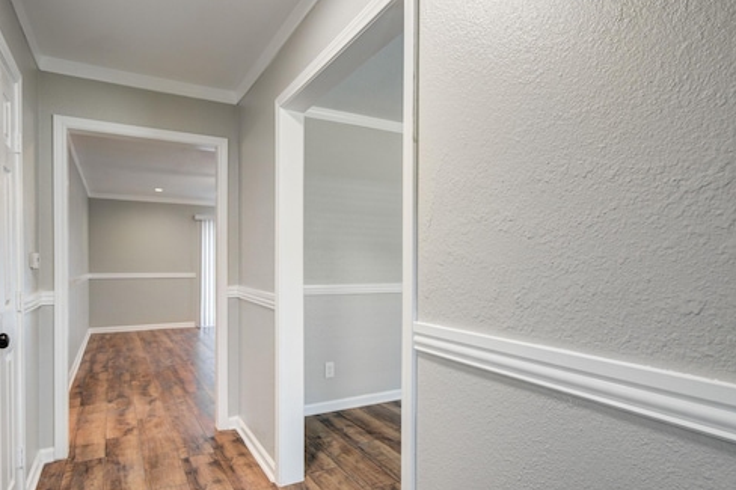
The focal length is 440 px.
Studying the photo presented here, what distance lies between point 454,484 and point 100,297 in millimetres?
7250

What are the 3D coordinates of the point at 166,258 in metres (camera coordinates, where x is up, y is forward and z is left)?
(-0.25, 7.40, 3.48)

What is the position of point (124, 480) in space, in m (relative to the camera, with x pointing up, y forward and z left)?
(-1.22, 2.14, 1.26)

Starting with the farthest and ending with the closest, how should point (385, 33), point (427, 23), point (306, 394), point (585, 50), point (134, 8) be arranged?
point (306, 394), point (134, 8), point (385, 33), point (427, 23), point (585, 50)

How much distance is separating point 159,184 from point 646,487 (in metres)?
6.45

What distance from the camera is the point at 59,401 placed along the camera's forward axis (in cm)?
242

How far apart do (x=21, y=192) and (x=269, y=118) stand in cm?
123

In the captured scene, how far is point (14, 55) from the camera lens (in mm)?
1901

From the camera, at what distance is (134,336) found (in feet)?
21.2

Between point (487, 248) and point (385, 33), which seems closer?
point (487, 248)

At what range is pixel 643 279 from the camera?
0.73 metres

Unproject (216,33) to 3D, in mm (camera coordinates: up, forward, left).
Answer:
(1057, 2242, 767)

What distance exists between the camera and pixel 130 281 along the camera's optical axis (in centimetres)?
705

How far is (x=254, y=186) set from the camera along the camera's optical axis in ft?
8.58

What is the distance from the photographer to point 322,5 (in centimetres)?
188

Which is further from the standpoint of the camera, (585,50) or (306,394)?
(306,394)

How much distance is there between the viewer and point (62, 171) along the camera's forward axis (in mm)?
2525

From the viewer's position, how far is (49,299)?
2428 mm

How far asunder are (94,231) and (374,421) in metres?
5.97

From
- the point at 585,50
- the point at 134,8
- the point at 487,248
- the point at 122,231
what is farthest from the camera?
the point at 122,231

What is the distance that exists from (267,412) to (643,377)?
6.73 ft

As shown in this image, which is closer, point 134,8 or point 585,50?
point 585,50

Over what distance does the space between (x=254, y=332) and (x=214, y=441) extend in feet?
2.53
